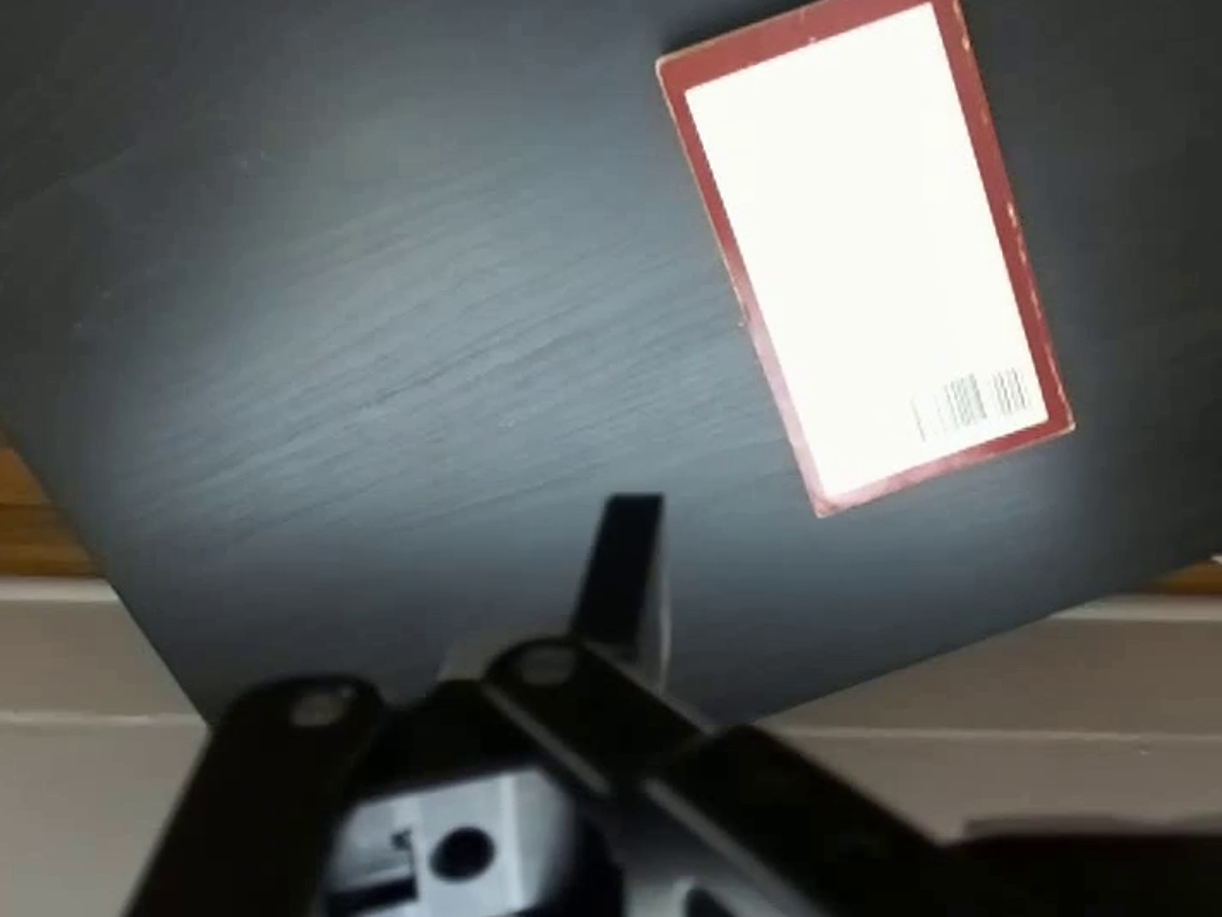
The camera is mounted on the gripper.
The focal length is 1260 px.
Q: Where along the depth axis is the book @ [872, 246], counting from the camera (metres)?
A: ~0.478 metres
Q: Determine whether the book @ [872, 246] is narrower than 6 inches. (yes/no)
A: yes
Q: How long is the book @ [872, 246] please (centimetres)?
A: ~19.0 centimetres
